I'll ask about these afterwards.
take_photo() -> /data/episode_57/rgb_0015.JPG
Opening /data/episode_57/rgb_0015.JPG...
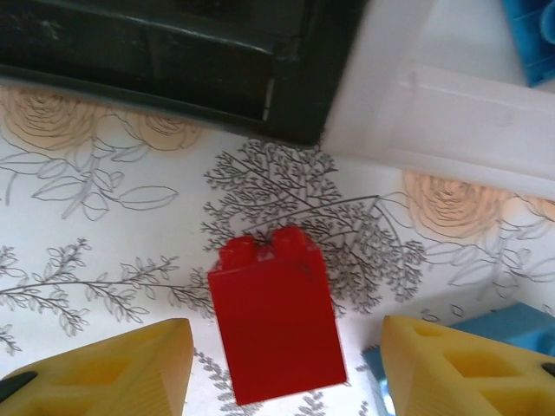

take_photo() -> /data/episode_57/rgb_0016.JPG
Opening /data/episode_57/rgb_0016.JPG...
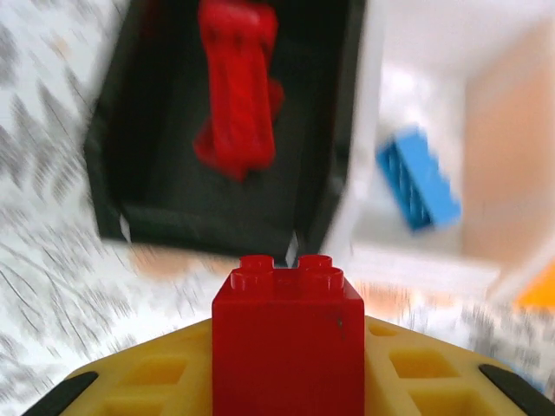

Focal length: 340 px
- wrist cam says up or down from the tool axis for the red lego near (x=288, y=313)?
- up
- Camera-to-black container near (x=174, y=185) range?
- 8.8 in
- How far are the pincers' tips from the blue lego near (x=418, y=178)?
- 6.0 in
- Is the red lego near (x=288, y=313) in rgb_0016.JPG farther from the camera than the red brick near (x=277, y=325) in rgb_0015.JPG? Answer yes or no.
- no
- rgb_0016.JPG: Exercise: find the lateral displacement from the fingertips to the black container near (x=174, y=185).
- left: 2.8 in
